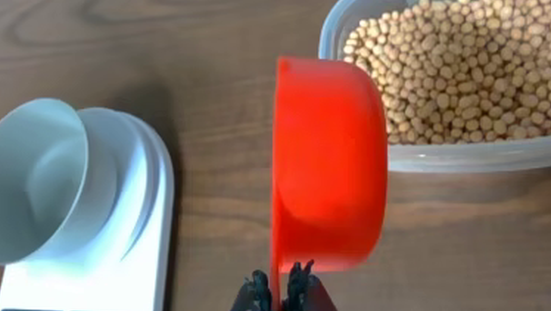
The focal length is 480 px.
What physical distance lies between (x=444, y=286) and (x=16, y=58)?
1.599ft

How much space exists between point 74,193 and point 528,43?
323mm

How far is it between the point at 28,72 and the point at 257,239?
333 mm

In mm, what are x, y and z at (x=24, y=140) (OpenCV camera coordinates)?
(-195, -12, 367)

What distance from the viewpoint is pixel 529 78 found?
25.0 cm

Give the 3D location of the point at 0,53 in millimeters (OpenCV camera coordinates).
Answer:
(-313, -116, 535)

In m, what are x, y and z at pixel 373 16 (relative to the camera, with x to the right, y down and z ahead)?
(0.060, -0.084, 0.291)

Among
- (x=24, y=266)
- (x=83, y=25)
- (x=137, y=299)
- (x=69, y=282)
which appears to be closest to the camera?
(x=137, y=299)

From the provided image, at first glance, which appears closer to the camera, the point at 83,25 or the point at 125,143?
the point at 125,143

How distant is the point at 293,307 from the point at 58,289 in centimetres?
33.3

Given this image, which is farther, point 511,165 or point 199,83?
point 199,83

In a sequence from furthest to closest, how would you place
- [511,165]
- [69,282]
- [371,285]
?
[69,282] > [371,285] > [511,165]

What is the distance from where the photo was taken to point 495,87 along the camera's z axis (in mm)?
254

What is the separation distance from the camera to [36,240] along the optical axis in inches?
14.06

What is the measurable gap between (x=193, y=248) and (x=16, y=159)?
0.16 metres

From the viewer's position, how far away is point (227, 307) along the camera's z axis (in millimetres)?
328

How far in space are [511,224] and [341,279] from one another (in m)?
0.11

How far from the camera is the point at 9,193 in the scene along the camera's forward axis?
371mm

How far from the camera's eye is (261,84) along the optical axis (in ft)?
1.24

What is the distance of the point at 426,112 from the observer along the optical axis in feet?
0.86

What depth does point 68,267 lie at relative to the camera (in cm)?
34.9

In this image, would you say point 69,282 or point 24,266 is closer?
point 69,282

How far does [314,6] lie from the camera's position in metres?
0.38
